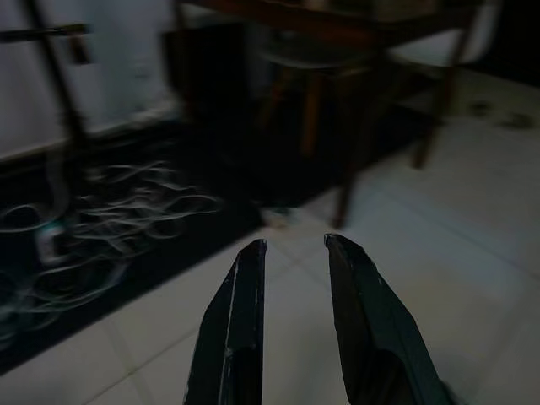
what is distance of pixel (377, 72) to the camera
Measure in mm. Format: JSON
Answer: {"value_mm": 849}
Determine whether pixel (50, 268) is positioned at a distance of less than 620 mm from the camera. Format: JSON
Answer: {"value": false}
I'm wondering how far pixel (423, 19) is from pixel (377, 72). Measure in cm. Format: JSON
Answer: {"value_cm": 19.5}
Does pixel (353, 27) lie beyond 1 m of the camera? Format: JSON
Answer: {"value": false}
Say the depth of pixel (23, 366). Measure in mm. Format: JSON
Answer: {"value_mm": 801}
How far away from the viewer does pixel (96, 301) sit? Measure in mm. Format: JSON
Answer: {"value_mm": 906}
